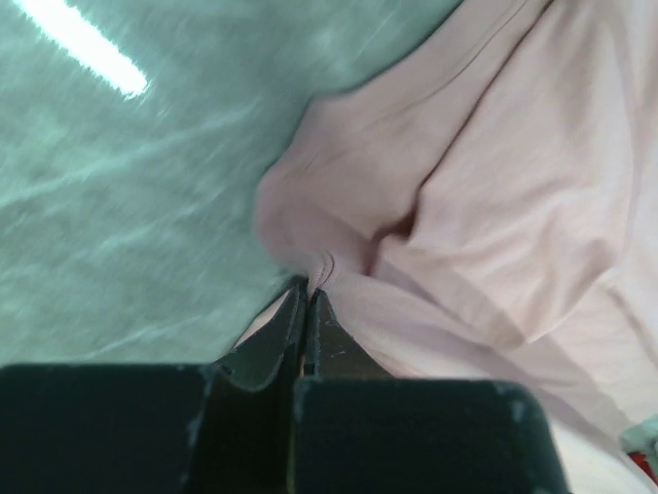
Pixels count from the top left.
Between pixel (582,48) and pixel (125,14), which is further from where the shot was taken? Tell me briefly. Answer: Pixel (582,48) is the more distant one.
Q: distance between pixel (119,67) and pixel (386,121)? Measure in cm. Tell me briefly. Answer: ~11.6 cm
Let me know the depth of pixel (626,393). Measure in cm. Tell me briefly. Answer: 46.1 cm.
Find the distance between pixel (119,67) and the camera. Measure in cm. Tell me briefly. Answer: 15.5 cm, roughly.
For this image, determine the depth of pixel (386,121). Measure in cm. Tell me briefly. Answer: Its depth is about 19.5 cm.
